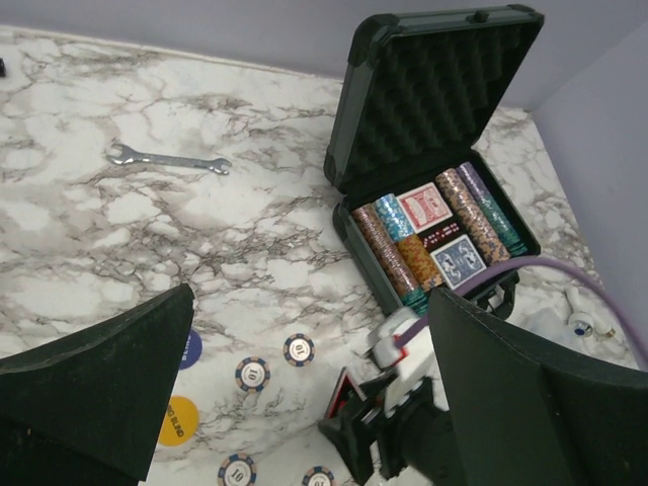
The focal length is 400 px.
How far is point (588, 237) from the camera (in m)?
0.822
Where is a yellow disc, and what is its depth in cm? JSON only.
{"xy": [180, 417], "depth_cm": 41.1}
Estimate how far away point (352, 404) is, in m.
0.333
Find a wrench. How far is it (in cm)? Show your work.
Location: (129, 156)
Opposite edges: (120, 154), (226, 169)
Apparent size = √((226 - 120)² + (169 - 154)²) = 107 px
Physical size ≈ 13.2 cm
Depth = focal length · physical size / apparent size = 400 · 13.2 / 107 = 49.3 cm
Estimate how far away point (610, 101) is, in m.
0.780
